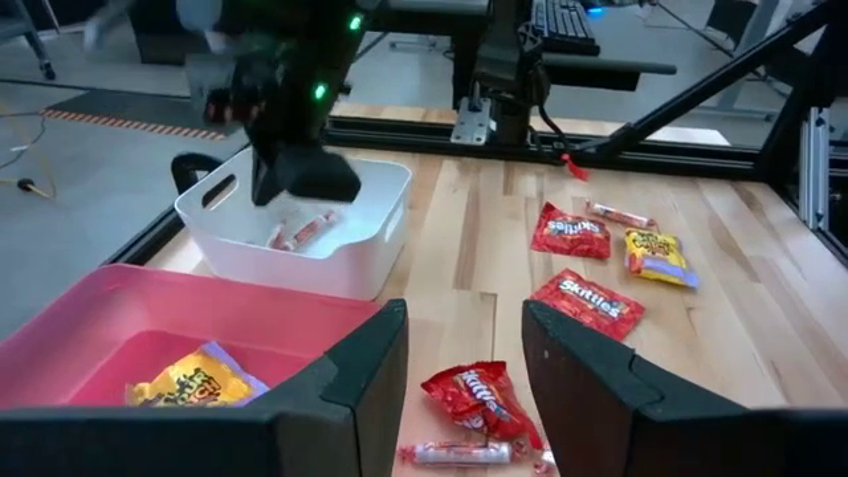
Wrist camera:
Prompt: Forward gap along the gripper's pointing direction between gripper tips and the white bin seen at column 339, row 266?
Response: Around 23.4 centimetres forward.

Prompt: Would the hand remain short of the red candy packet seen at column 607, row 312 following a 50 centimetres forward move along its axis? Answer yes or no.
Response: No.

Prompt: Camera view: the red candy packet seen at column 607, row 312 left or right of the gripper?
Response: Right, no doubt.

